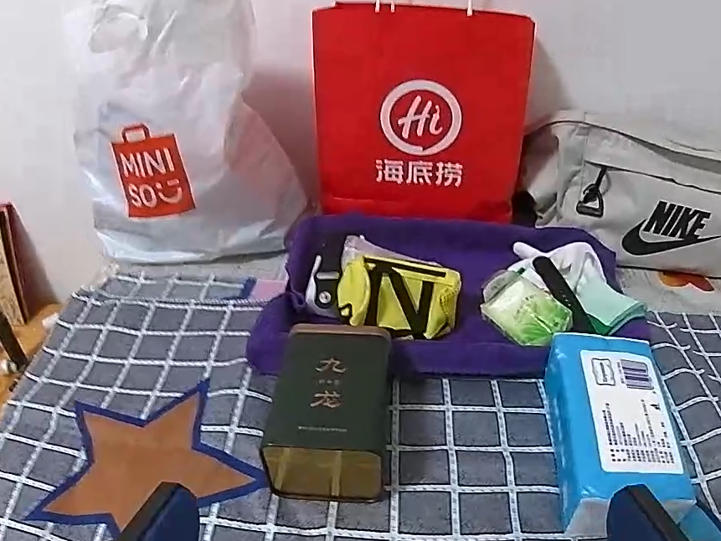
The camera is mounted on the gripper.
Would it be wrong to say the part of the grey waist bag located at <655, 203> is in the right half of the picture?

no

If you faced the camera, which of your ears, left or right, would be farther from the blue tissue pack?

right

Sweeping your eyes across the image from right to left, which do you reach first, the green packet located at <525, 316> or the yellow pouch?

the green packet

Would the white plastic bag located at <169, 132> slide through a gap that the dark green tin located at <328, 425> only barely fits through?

no

